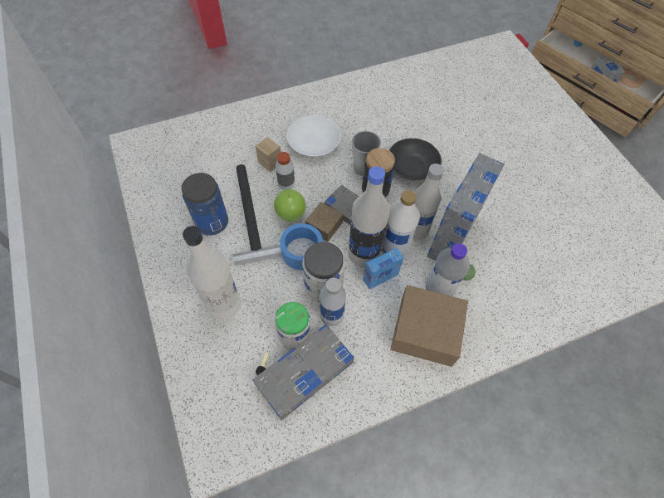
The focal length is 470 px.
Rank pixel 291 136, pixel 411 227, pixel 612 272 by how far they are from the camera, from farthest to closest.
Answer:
pixel 291 136
pixel 612 272
pixel 411 227

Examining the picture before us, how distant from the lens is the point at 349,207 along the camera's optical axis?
115.6 cm

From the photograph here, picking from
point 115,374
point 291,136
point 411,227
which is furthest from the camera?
point 291,136

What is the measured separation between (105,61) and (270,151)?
1728 mm

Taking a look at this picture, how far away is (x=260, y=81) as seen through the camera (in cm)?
235.3

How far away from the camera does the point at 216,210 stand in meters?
1.063

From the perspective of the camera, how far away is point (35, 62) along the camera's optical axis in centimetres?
105.3

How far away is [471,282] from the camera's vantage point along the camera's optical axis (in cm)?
109.0

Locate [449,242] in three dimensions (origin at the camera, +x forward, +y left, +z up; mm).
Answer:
(1028, -255, 14)

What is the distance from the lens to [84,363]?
749mm

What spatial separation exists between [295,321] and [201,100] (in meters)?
1.697

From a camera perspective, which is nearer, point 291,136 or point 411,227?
point 411,227

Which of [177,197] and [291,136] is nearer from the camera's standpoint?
[177,197]

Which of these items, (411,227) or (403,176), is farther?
(403,176)

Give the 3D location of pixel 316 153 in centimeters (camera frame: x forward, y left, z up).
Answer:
(126.3, 4.1, 25.4)

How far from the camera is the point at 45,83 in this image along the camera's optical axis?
1.077m

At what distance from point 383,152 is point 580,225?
52.7 centimetres

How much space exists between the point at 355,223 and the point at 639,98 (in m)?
1.775

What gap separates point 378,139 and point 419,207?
0.236m

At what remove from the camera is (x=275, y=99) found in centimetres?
136.8

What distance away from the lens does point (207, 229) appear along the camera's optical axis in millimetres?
1108

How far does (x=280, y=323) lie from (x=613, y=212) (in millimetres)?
888

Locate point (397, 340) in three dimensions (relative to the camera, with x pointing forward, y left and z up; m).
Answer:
(0.947, -0.132, -0.184)
